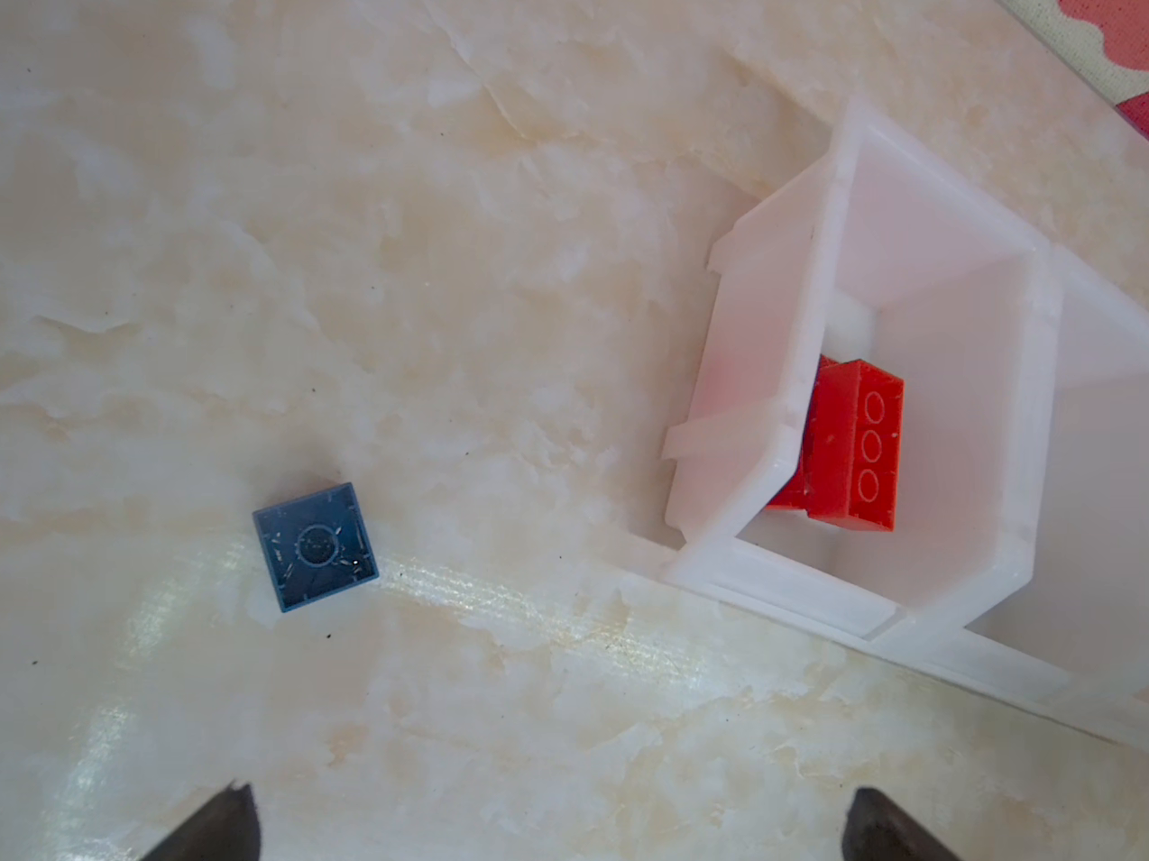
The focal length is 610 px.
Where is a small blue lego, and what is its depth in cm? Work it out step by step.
Pixel: (312, 534)
Opposite edges: (301, 498), (330, 593)
Size in the image = √((330 − 301)² + (593 − 498)²) = 99 px
Real size ≈ 3.1 cm
Depth = focal length × real size ÷ size in the image = 610 × 3.1 ÷ 99 = 19.1 cm
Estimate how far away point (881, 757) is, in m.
0.308
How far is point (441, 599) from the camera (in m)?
0.235
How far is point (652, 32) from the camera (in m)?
0.295
